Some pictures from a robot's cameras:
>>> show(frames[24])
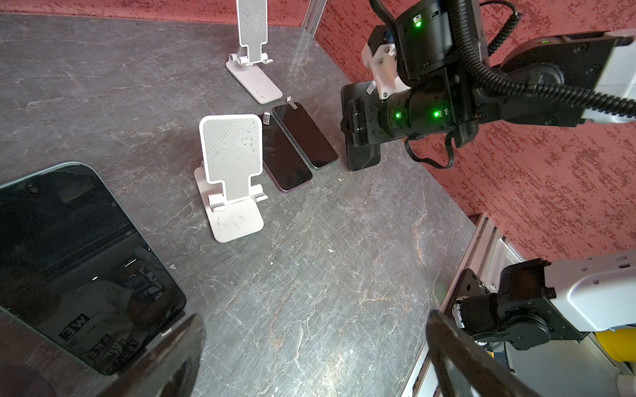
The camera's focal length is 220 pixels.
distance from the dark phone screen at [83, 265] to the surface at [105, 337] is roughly 5.7 cm
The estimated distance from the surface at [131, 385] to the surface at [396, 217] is 44.0 cm.
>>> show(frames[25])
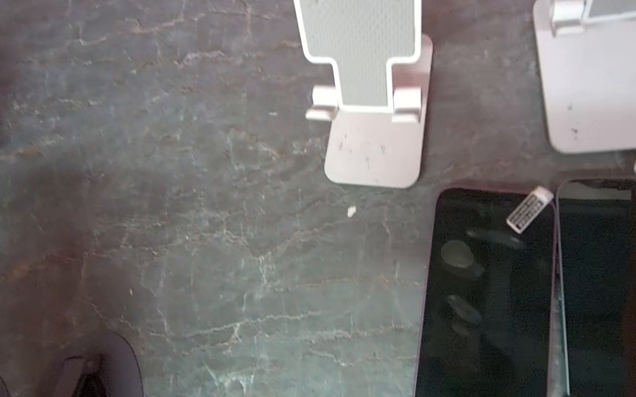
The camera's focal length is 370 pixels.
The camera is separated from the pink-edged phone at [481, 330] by 19.7 cm.
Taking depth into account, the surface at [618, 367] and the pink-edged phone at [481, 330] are 7.1 cm apart.
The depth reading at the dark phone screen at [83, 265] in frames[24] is 14.8 cm.
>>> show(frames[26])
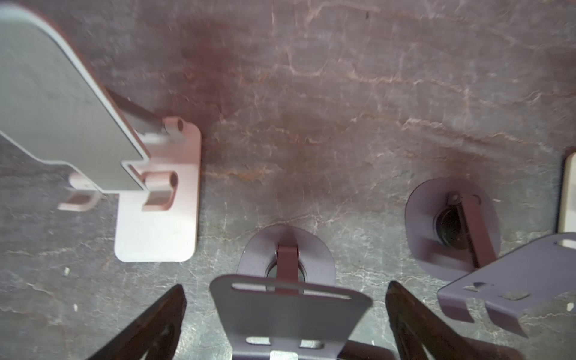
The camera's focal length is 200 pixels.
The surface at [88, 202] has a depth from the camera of 12.9 cm.
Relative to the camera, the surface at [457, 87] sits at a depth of 19.4 cm.
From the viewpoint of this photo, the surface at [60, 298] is 16.9 cm away.
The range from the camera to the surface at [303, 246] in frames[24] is 33.3 cm.
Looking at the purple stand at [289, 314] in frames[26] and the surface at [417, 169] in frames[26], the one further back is the surface at [417, 169] in frames[26].
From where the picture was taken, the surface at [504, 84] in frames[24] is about 18.8 cm away.
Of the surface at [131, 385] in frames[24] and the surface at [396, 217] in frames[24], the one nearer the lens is the surface at [131, 385] in frames[24].
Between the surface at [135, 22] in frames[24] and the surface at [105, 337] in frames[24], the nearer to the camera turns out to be the surface at [105, 337] in frames[24].
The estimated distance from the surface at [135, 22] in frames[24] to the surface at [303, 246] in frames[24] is 48.2 cm.
